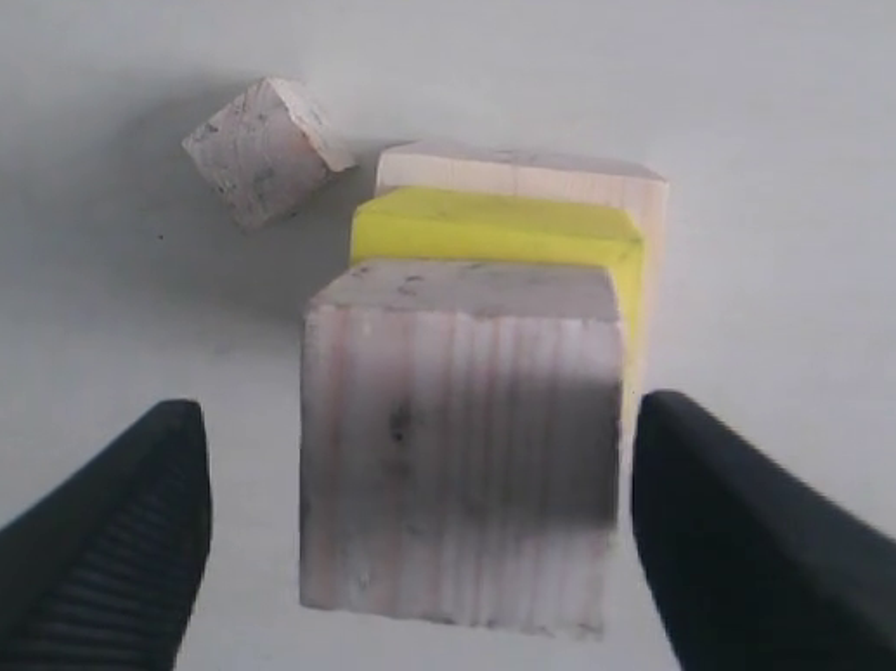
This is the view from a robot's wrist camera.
Using screen coordinates where y increases downward, is the dy needed to move a cursor from the bright yellow cube @ (434, 224) to the large pale wooden cube @ (460, 380) positive or negative?
Answer: positive
If the photo were rotated 90 degrees clockwise, which would be further left: the bright yellow cube @ (434, 224) or the large pale wooden cube @ (460, 380)?
Answer: the large pale wooden cube
Moving at the same steady speed straight from the camera, which could the gripper reach last, the bright yellow cube @ (434, 224) or the large pale wooden cube @ (460, 380)?
Answer: the bright yellow cube
